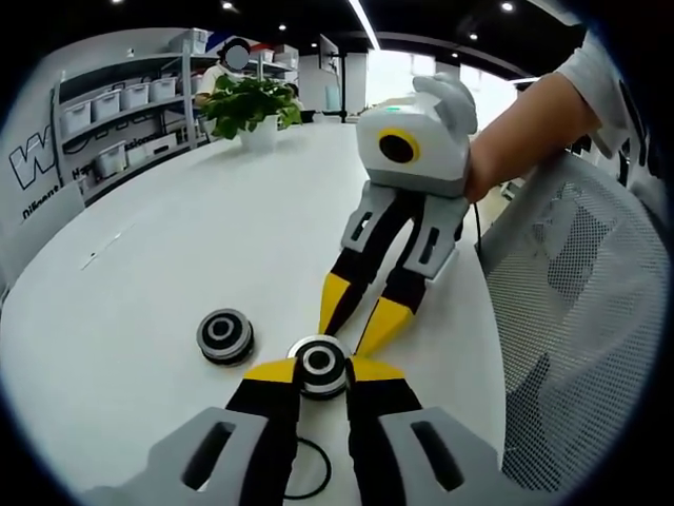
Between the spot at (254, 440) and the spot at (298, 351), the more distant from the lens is the spot at (298, 351).
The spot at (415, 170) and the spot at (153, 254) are 317 mm apart.
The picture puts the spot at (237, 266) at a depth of 217 mm.
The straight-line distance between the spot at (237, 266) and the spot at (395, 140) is 187 mm.
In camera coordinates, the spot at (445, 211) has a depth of 135 mm.
